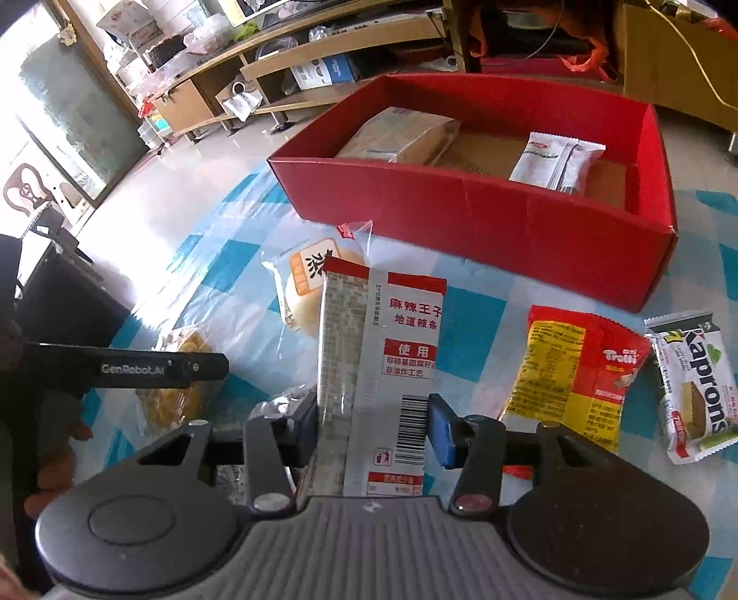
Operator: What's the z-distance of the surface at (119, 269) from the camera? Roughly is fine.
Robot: 110 centimeters
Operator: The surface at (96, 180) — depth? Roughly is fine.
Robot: 186 centimeters
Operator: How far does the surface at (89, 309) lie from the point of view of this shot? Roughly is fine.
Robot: 32 centimeters
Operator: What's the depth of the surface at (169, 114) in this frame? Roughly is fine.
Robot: 128 centimeters
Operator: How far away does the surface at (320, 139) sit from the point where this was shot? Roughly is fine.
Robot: 28 centimeters
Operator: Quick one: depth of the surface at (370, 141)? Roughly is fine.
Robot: 27 centimeters
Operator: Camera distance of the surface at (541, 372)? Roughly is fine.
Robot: 15 centimeters
